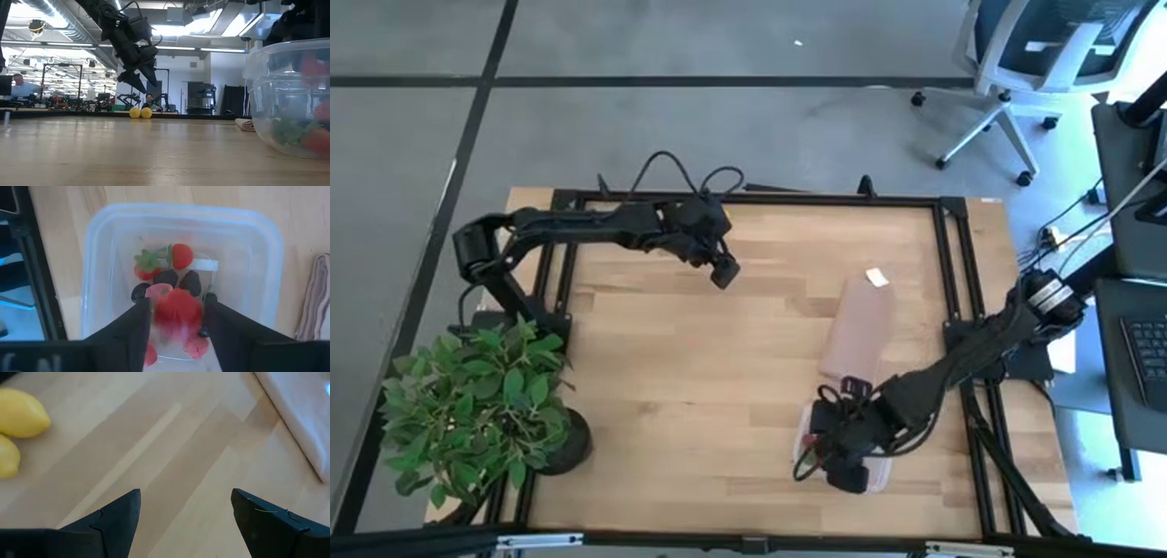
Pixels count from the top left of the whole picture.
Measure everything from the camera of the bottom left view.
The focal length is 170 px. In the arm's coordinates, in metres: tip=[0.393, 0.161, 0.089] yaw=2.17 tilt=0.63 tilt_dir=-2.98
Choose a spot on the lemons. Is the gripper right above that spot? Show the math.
Lemons: pixel (20, 412)
Where the gripper would land: (152, 499)
Offset right in the image ≈ -0.126 m
Offset up in the image ≈ 0.075 m
Image right, in the arm's axes = (cos(yaw), sin(yaw)) = (cos(2.17), sin(2.17)) = (-0.564, 0.826)
Image up, in the arm's axes = (-sin(yaw), cos(yaw)) = (-0.826, -0.564)
Move = offset right × image right + offset up × image up = -0.126 × (-0.564, 0.826) + 0.075 × (-0.826, -0.564) = (0.009, -0.146) m
Target = tip + move = (0.393, 0.161) + (0.009, -0.146) = (0.402, 0.015) m
Length of the move = √(0.009² + (-0.146)²) = 0.146 m
Lined up (within 0.02 m)? 0.146 ≥ 0.02, so no
